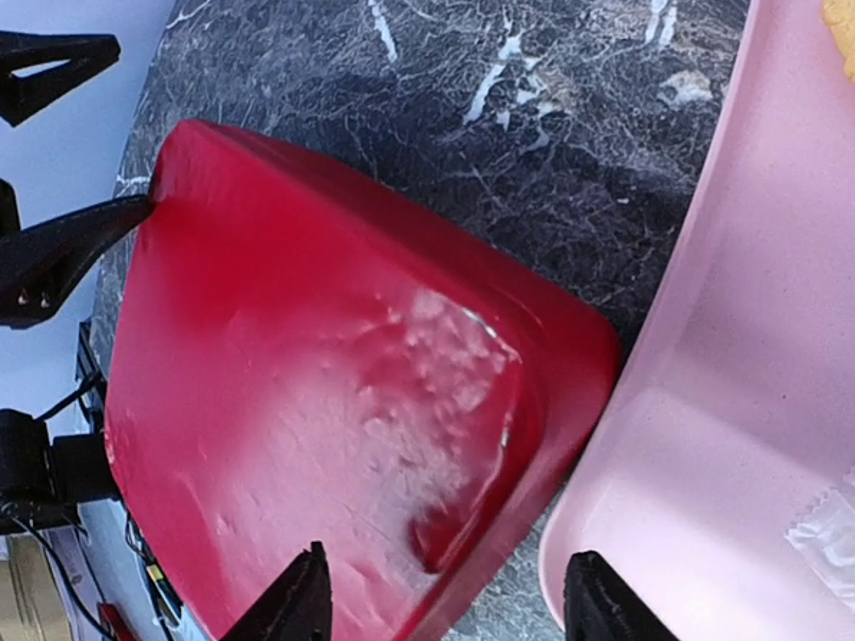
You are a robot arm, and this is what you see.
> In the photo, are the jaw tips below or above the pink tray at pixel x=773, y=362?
Below
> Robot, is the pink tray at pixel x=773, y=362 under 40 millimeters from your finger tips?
No
